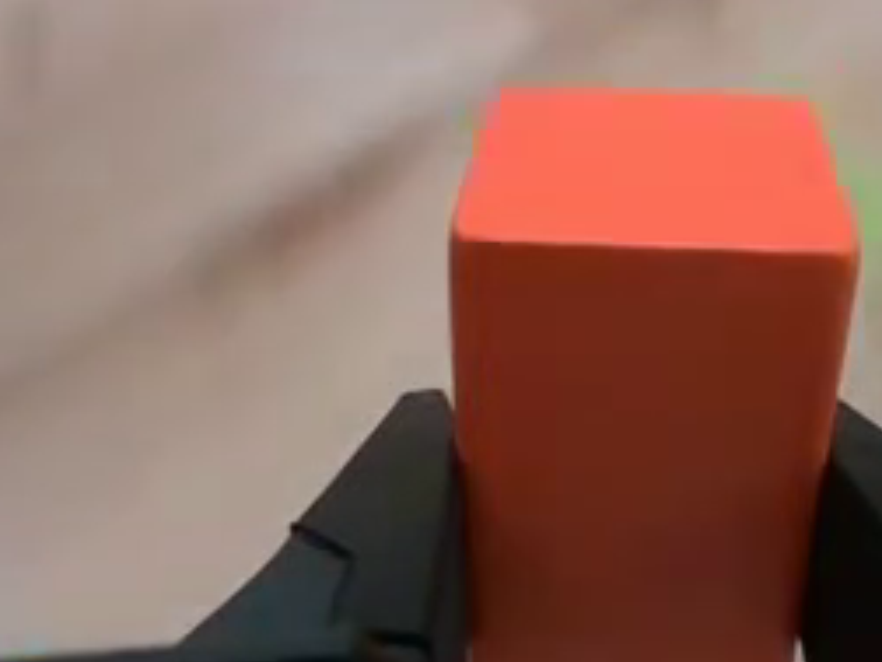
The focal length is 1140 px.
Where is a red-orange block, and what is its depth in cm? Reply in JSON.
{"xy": [645, 331], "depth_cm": 8.4}
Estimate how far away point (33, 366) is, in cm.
22.3
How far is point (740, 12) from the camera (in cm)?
30.6
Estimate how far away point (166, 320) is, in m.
0.235
